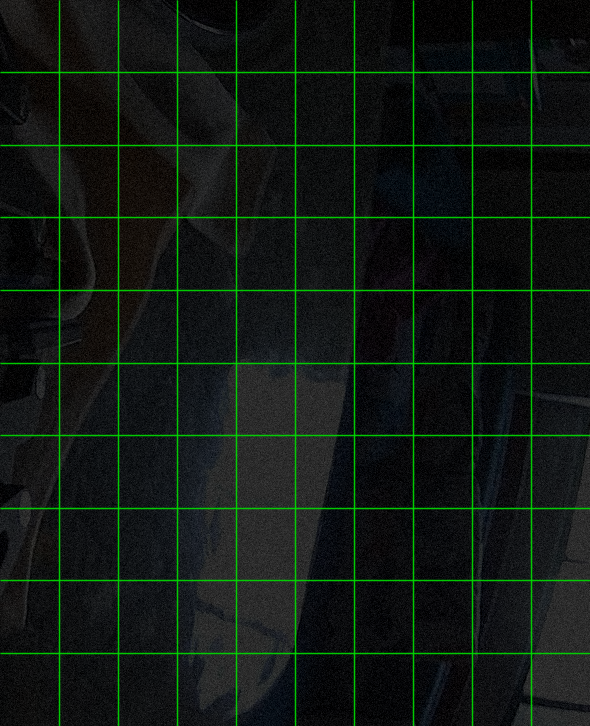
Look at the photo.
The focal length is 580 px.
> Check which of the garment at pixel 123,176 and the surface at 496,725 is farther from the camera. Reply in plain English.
The surface at 496,725 sits farther back.
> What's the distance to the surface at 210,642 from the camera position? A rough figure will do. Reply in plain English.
Depth: 39 centimeters.
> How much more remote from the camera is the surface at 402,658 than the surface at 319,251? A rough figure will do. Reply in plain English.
Something like 121 centimeters.
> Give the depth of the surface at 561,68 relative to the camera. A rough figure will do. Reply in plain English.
Roughly 326 centimeters from the viewpoint.
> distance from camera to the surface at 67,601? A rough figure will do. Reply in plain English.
26 centimeters or so.
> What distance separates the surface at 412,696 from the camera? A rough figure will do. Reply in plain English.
That's 172 centimeters.
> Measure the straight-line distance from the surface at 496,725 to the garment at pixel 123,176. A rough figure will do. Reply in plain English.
The distance is about 290 centimeters.
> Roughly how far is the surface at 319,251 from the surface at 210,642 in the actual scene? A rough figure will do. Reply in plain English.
Roughly 31 centimeters.
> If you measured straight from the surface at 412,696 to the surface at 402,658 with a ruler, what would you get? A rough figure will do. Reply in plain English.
It's about 20 centimeters.
